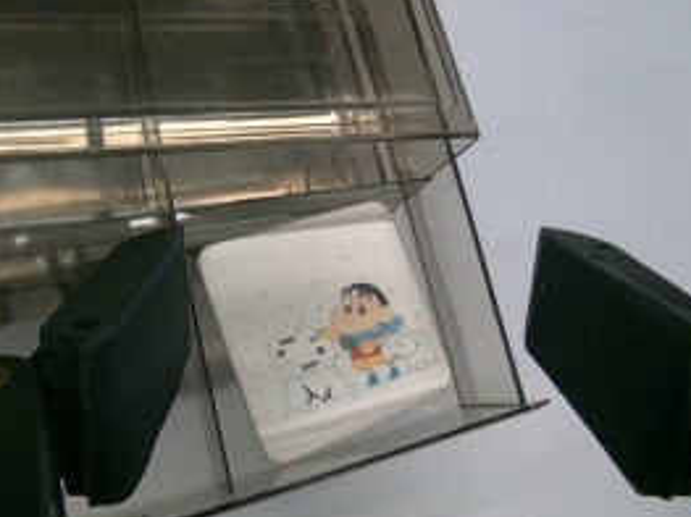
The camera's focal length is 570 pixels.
Prompt: The small cartoon card @ 319,300: how wide?
Response: 2.2 inches

